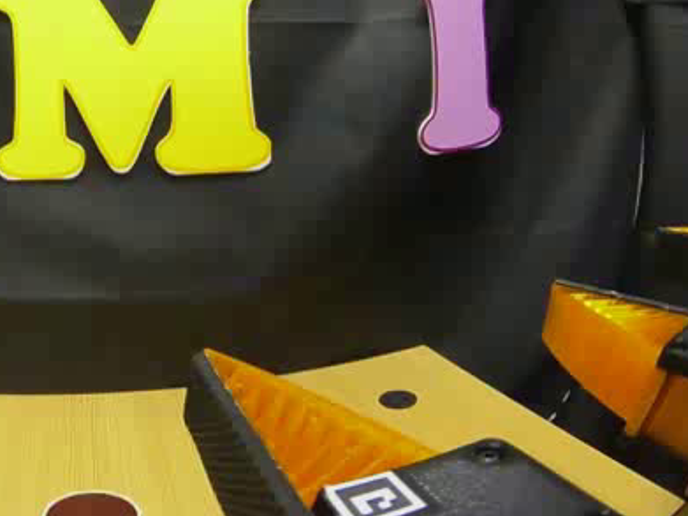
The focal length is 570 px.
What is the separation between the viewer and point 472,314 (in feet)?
2.77

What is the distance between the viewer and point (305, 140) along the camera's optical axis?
63.9 cm

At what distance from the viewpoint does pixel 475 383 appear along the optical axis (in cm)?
73.5

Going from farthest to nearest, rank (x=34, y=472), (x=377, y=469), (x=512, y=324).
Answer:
(x=512, y=324), (x=34, y=472), (x=377, y=469)

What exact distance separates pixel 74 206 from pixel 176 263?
13.5 centimetres

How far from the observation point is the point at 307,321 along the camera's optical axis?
0.71 meters

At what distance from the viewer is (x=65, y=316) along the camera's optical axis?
561 mm

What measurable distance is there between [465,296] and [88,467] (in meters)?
0.56

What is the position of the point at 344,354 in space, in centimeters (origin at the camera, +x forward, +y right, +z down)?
(76.7, 0.9, 14.7)

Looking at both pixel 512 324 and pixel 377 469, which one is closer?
pixel 377 469

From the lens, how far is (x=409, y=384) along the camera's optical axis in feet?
2.40

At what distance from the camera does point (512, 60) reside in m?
0.74

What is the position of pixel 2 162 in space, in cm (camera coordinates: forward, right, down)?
(49.6, -35.5, -10.7)

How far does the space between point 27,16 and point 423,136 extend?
50.4cm

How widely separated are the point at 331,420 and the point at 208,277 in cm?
51.6

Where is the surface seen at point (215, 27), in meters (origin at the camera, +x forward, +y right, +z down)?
(0.566, -0.131, -0.291)

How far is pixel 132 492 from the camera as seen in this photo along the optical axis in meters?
0.47

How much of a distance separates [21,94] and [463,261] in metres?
0.63

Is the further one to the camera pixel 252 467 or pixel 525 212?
pixel 525 212

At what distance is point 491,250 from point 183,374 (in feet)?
1.53

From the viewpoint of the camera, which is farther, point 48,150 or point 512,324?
point 512,324

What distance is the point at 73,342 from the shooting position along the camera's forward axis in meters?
0.58

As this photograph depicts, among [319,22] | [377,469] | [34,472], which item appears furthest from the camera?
[319,22]
